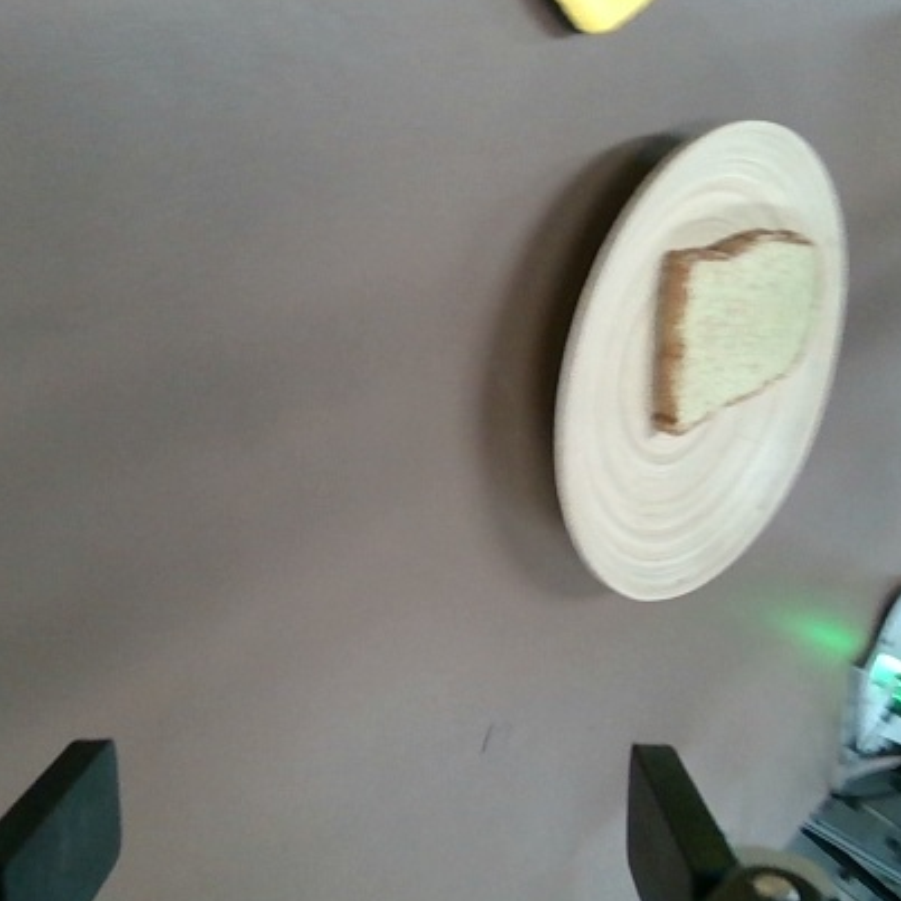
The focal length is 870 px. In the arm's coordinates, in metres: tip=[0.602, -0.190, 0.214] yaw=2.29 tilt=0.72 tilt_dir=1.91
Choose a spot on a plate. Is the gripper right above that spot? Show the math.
Plate: pixel (667, 504)
Going straight down, the gripper lands at: (33, 491)
Gap right in the image ≈ 0.387 m
Gap up in the image ≈ -0.105 m
Image right, in the arm's axes = (cos(yaw), sin(yaw)) = (cos(2.29), sin(2.29)) = (-0.659, 0.752)
Image up, in the arm's axes = (-sin(yaw), cos(yaw)) = (-0.752, -0.659)
Move = gap right × image right + gap up × image up = 0.387 × (-0.659, 0.752) + (-0.105) × (-0.752, -0.659) = (-0.176, 0.360) m
Target = tip + move = (0.602, -0.190) + (-0.176, 0.360) = (0.426, 0.170) m
Length of the move = √((-0.176)² + 0.360²) = 0.401 m
Lined up (within 0.02 m)? 0.401 ≥ 0.02, so no
